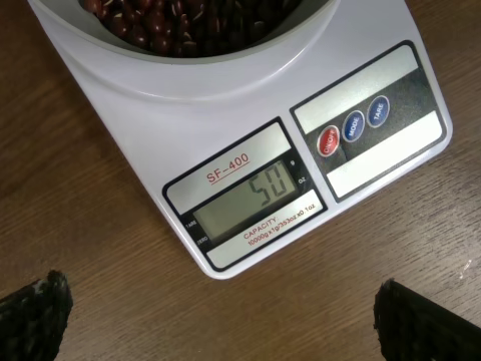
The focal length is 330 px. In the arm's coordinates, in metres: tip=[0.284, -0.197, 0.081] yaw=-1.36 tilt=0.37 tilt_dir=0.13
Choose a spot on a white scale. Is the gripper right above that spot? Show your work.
White scale: at (265, 133)
Spot straight below the gripper: (222, 234)
Error right in the picture ≈ 0.020 m
Error up in the picture ≈ 0.051 m
Picture right, in the arm's axes = (cos(yaw), sin(yaw)) = (cos(-1.36), sin(-1.36)) = (0.209, -0.978)
Picture up, in the arm's axes = (-sin(yaw), cos(yaw)) = (0.978, 0.209)
Move = error right × picture right + error up × picture up = 0.020 × (0.209, -0.978) + 0.051 × (0.978, 0.209) = (0.054, -0.009) m
Goal = tip + move = (0.284, -0.197) + (0.054, -0.009) = (0.338, -0.206) m
Distance to move = √(0.054² + (-0.009)²) = 0.055 m
Lined up (within 0.02 m)? 0.055 ≥ 0.02, so no
